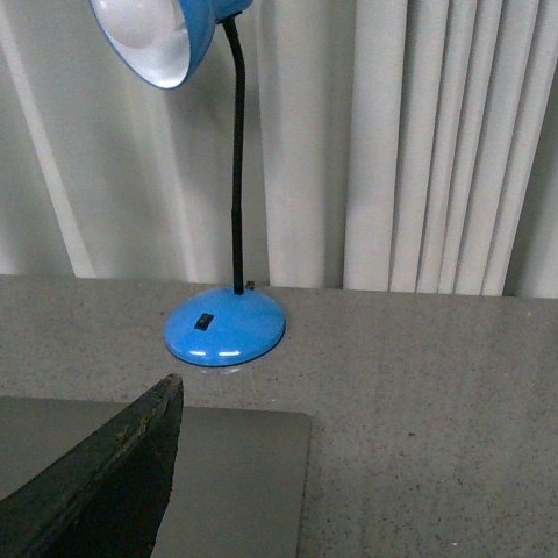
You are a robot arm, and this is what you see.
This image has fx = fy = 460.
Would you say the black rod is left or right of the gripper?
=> Left, as far as I can tell.
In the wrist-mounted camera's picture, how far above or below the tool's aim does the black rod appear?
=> Just 66 mm up.
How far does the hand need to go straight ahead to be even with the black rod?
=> 403 mm.
